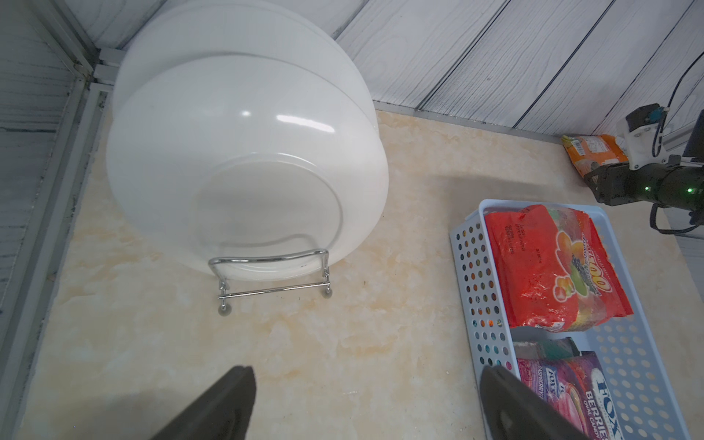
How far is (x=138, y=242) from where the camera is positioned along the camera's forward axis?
0.271 meters

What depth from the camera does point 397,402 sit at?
0.979ft

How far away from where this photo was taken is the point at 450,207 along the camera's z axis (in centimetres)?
41.1

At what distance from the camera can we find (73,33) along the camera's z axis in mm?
309

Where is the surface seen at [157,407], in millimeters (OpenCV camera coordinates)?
(-195, 156, 235)

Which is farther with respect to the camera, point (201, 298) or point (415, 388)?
point (415, 388)

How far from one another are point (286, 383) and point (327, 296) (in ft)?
0.320

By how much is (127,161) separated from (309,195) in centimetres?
10.4

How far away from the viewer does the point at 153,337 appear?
250 mm

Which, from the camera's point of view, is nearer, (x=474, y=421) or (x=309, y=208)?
(x=309, y=208)

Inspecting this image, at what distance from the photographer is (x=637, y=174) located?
0.384 meters

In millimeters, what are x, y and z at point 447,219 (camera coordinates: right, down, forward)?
(142, -20, 401)

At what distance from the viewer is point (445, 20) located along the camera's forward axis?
1.101 ft

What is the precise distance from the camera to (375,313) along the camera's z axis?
1.060ft

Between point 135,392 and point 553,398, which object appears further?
point 553,398

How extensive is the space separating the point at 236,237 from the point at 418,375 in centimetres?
27.0

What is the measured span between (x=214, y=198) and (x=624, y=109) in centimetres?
76.7
